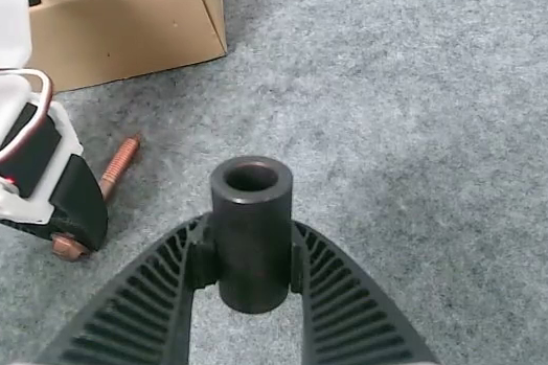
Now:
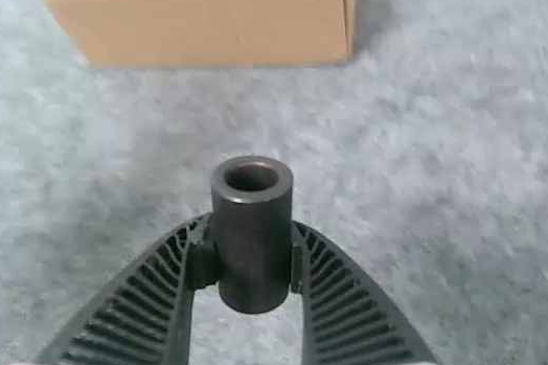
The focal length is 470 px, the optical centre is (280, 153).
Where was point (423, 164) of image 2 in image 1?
[311, 141]
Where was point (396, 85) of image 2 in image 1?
[276, 69]
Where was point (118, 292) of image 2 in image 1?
on the gripper
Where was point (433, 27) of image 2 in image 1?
[302, 7]
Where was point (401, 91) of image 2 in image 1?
[281, 74]
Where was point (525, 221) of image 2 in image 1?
[412, 174]
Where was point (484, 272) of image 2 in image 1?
[383, 231]
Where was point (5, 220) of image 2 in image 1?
out of view
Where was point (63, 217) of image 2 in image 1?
out of view
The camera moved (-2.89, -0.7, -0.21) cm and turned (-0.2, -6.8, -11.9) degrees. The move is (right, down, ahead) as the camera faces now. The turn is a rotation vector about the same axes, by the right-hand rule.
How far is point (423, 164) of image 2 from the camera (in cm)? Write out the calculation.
Match in image 1: (311, 141)
Lens distortion: small
Corrected for the turn = (311, 141) rotated by (0.2, 6.8, 11.9) degrees = (369, 152)
Parallax in x = 369 - 423 = -54 px
Pixels from centre = 369 - 280 = 89 px
Depth = (focal length * move right - pixels from centre * move ahead) / parallax = (470 * (-2.89) - 89 * (-0.21)) / (-54) = (-1358.3 - (-18.69)) / (-54) = -1339.61 / (-54) = 24.8 cm
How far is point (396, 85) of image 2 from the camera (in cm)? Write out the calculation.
Match in image 1: (276, 69)
Lens distortion: small
Corrected for the turn = (276, 69) rotated by (0.2, 6.8, 11.9) degrees = (349, 73)
Parallax in x = 349 - 396 = -47 px
Pixels from centre = 349 - 280 = 69 px
Depth = (focal length * move right - pixels from centre * move ahead) / parallax = (470 * (-2.89) - 69 * (-0.21)) / (-47) = (-1358.3 - (-14.49)) / (-47) = -1343.81 / (-47) = 28.6 cm
